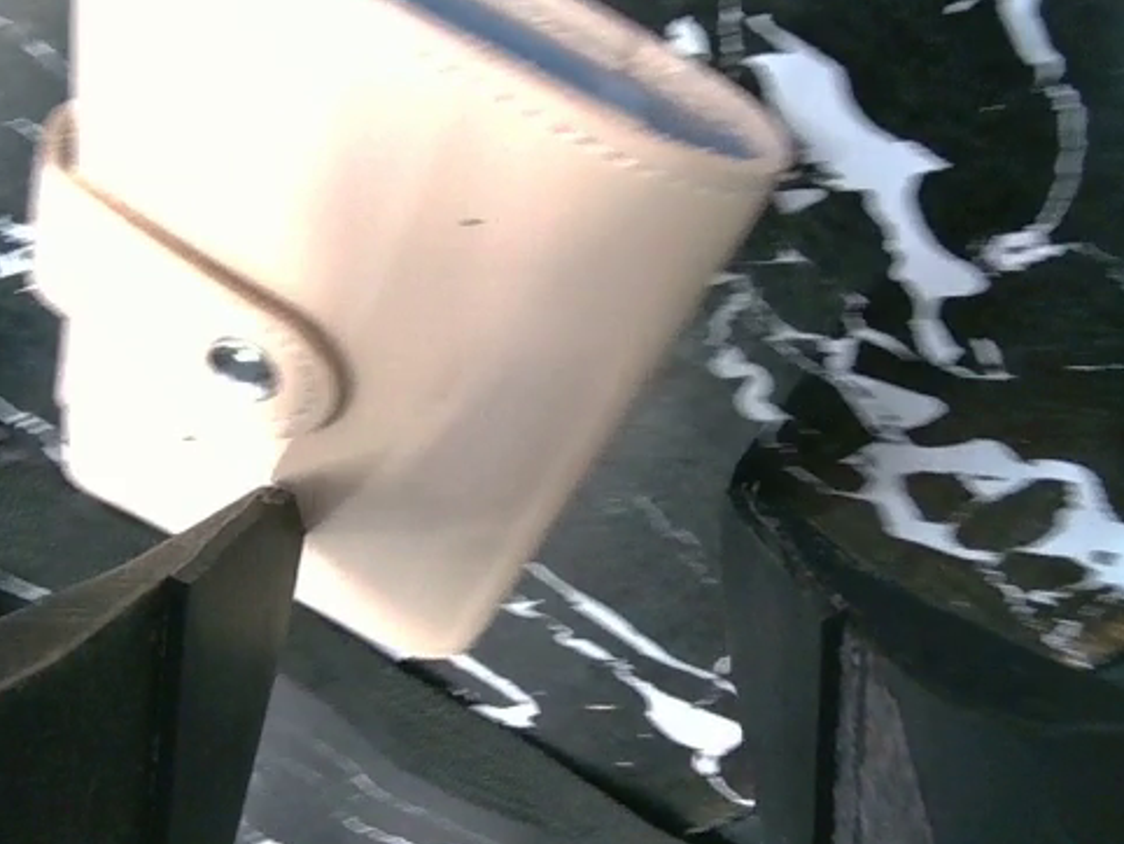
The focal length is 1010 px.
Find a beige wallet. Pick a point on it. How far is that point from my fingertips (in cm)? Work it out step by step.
Where the fingertips would meet: at (503, 515), depth ≈ 14.9 cm
Beige wallet: at (399, 187), depth ≈ 10.7 cm
Ahead = object depth - fingertip depth = 10.7 - 14.9 = -4.2 cm
Right of the fingertips ≈ -0.9 cm
Down from the fingertips ≈ -4.0 cm
Total distance = sqrt(ahead^2 + right^2 + down^2) = sqrt((-4.2)^2 + (-0.9)^2 + (-4.0)^2) = 5.9 cm
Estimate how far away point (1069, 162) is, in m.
0.11
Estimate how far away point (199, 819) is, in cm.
10.6
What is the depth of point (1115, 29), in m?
0.10
